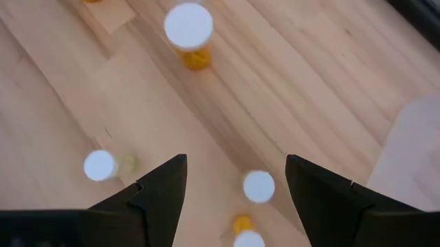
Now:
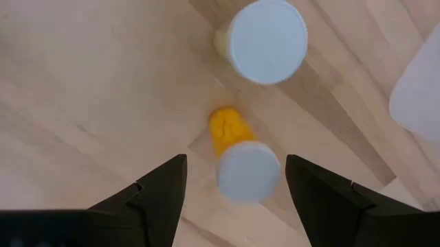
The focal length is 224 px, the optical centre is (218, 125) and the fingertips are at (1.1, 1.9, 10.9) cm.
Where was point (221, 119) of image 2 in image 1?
[239, 222]
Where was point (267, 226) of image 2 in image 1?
out of view
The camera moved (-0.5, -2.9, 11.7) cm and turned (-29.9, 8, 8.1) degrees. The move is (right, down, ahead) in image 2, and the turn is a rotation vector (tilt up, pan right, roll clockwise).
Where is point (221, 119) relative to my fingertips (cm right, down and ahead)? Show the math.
In image 1: (239, 222)
Lens distortion: small, but the shift is too small to rely on once the turn is undone
Estimated depth ≈ 12.7 cm
Right of the camera = (x - centre x) * depth / focal length = (221 - 218) * 12.7 / 224 = 0.2 cm
Down from the camera = (y - centre y) * depth / focal length = (119 - 125) * 12.7 / 224 = -0.3 cm
Offset = (right, down, depth) - fingertips = (0.2, -0.3, 12.7) - (1.1, 1.9, 10.9) = (-0.9, -2.2, 1.8) cm
Between the fingers? no
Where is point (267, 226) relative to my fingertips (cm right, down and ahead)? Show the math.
In image 1: out of view, so can't triangulate
Estimated depth ≈ 18.0 cm
Right of the camera = (x - centre x) * depth / focal length = (267 - 218) * 18.0 / 224 = 3.9 cm
Down from the camera = (y - centre y) * depth / focal length = (226 - 125) * 18.0 / 224 = 8.1 cm
Offset = (right, down, depth) - fingertips = (3.9, 8.1, 18.0) - (1.1, 1.9, 10.9) = (2.8, 6.2, 7.1) cm
Between the fingers? no
